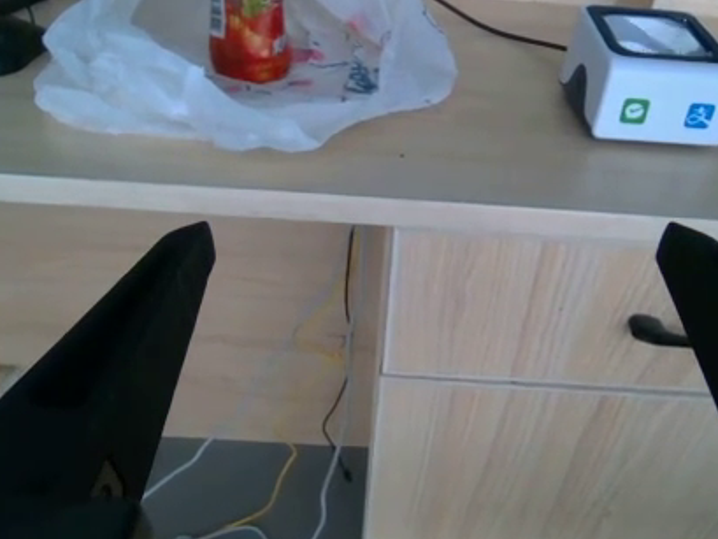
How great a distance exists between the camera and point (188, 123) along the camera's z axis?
1.185 feet

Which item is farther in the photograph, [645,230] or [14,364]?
[14,364]

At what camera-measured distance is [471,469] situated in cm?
47.9

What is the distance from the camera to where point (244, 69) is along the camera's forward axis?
437 mm

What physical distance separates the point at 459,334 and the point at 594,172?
0.449 ft

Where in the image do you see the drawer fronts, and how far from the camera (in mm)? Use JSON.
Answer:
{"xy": [541, 304], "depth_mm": 365}

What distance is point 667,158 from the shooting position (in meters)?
0.375

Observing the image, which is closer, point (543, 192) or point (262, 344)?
point (543, 192)

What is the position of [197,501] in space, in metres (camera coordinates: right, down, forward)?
(-0.316, 0.458, 1.154)

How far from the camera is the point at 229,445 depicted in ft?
4.026

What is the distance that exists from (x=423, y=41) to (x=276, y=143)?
0.633ft

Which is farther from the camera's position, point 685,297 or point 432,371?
point 432,371

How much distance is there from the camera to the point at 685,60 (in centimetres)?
36.4

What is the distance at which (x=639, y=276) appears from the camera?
0.346 m

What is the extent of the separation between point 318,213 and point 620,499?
386 millimetres

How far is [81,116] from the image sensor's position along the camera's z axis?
1.222 ft

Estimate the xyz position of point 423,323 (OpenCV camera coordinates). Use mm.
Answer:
(44, 37, 382)

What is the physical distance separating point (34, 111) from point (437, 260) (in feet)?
0.955
